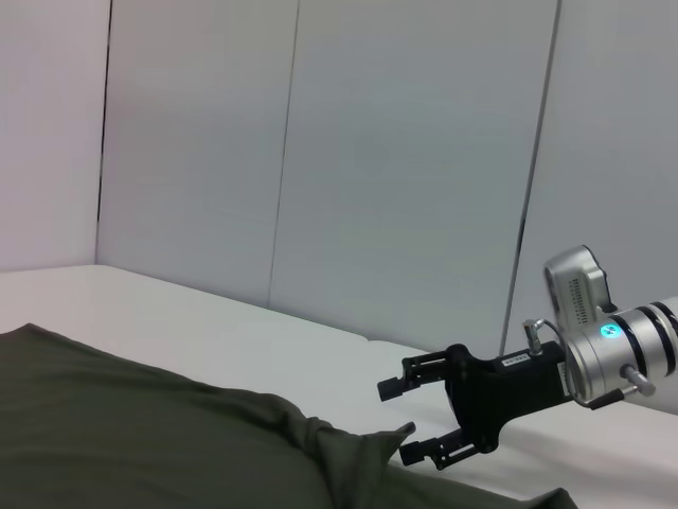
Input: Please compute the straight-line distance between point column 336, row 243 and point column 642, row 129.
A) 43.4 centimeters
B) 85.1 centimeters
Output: A) 43.4 centimeters
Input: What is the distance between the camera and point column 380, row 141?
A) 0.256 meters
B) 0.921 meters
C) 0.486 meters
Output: B) 0.921 meters
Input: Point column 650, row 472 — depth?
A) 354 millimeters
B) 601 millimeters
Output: B) 601 millimeters
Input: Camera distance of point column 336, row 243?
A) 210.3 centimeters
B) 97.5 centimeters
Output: B) 97.5 centimeters
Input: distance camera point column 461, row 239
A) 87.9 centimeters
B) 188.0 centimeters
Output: A) 87.9 centimeters
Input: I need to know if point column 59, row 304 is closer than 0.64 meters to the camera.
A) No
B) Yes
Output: A) No
